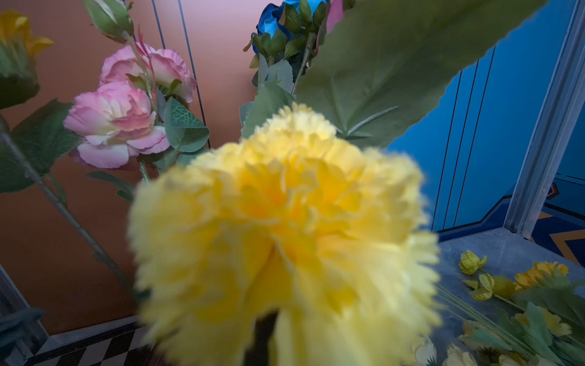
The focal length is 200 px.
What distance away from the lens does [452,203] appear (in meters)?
0.54

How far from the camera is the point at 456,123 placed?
45.9 centimetres

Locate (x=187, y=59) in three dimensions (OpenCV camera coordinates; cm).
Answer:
(-15.4, -17.5, 32.0)

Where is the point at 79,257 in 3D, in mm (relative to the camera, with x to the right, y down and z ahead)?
(-392, 139, 387)

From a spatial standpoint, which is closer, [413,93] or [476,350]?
[413,93]

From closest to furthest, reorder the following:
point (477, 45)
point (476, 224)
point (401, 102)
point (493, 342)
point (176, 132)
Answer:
point (477, 45), point (401, 102), point (176, 132), point (493, 342), point (476, 224)

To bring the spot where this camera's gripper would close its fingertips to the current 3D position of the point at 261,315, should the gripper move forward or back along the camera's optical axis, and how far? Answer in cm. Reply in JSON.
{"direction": "back", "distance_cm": 4.3}

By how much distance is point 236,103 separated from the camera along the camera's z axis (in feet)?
1.16

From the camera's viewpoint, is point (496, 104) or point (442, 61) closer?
point (442, 61)

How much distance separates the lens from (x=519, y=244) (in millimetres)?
515

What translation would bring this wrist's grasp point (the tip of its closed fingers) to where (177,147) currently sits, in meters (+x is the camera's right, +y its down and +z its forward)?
(-0.087, -0.074, 0.068)

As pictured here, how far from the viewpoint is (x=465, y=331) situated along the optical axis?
13.01 inches

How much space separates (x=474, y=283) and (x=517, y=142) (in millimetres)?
361

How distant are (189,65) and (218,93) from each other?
0.05 m

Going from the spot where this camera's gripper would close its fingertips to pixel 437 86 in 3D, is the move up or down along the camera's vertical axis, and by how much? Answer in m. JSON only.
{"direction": "up", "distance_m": 0.088}

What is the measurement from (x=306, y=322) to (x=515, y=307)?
537 millimetres

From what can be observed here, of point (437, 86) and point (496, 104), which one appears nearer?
point (437, 86)

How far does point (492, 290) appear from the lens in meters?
0.36

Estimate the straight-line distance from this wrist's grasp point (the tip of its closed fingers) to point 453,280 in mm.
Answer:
520

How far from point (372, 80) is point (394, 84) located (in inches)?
0.40

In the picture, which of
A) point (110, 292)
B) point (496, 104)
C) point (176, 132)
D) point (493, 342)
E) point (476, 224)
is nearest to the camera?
point (176, 132)

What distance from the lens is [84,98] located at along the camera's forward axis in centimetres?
14.0

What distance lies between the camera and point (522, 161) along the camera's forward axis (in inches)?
21.14

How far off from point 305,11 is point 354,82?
0.12 m

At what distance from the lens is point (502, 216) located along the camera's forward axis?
593 millimetres

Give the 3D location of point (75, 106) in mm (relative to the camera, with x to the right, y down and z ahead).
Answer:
(-143, -46, 139)
